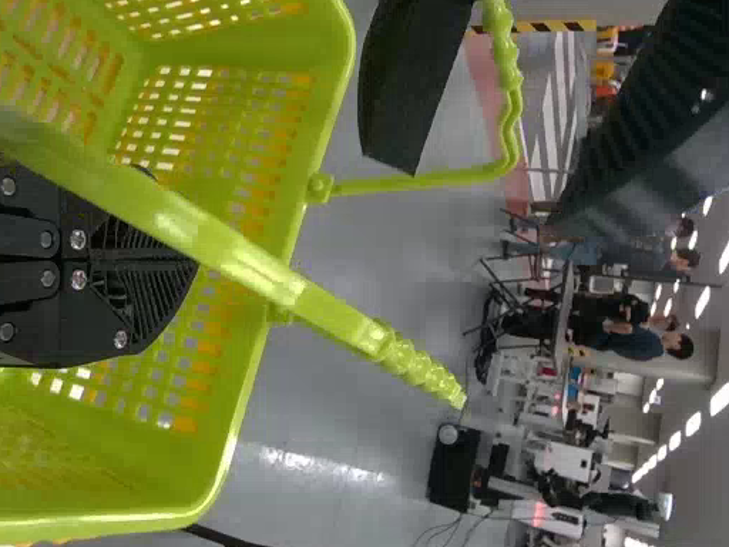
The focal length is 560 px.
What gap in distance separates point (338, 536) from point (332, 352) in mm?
989

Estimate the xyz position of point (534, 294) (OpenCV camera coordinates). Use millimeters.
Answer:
(1827, 220, 6046)

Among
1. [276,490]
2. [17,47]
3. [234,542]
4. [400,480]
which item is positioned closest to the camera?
[17,47]

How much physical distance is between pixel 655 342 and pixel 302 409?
415.4 cm

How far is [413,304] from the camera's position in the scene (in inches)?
134.35

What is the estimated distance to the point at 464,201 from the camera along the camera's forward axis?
420.0cm

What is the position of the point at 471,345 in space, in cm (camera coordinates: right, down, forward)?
(93.4, 62.5, 491.6)

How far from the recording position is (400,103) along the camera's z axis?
0.217 metres

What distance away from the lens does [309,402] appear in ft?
7.763

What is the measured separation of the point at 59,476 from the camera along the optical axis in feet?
0.919

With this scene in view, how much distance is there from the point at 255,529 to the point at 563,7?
301.5cm

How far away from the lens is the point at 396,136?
219 millimetres

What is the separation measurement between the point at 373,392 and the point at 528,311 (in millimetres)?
2954

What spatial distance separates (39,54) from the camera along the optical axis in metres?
0.385

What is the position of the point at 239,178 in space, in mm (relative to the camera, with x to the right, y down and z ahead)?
(-87, -66, 390)

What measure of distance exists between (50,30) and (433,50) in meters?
0.313

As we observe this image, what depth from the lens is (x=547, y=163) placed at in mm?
6991

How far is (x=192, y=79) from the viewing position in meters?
0.432

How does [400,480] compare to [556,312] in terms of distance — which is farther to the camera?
[556,312]

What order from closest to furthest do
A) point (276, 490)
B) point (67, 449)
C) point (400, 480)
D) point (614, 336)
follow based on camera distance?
1. point (67, 449)
2. point (276, 490)
3. point (400, 480)
4. point (614, 336)

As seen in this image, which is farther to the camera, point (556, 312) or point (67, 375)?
point (556, 312)

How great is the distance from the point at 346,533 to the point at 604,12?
312.5 cm
